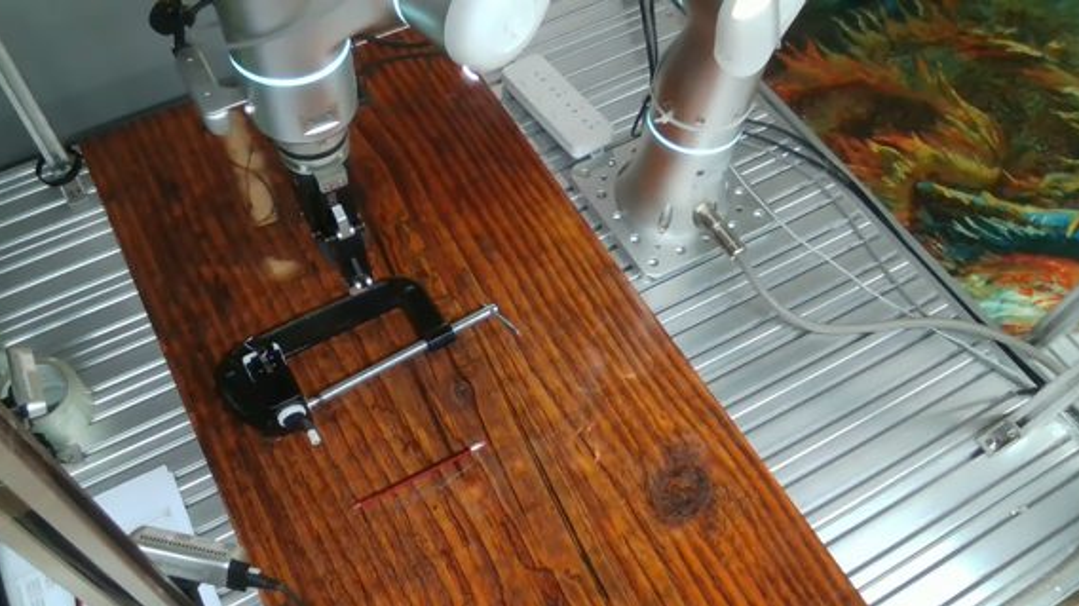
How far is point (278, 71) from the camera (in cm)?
69.8
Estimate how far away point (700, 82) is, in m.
1.016
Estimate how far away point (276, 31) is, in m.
0.664
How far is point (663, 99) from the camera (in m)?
1.074
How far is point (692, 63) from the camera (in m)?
1.005
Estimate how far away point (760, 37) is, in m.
0.953
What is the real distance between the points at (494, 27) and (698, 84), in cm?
44.3
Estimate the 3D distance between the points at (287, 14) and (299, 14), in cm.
0.9
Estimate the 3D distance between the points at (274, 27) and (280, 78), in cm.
5.2
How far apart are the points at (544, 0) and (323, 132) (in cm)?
22.2
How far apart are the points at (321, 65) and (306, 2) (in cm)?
6.3
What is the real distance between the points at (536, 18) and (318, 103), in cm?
19.6
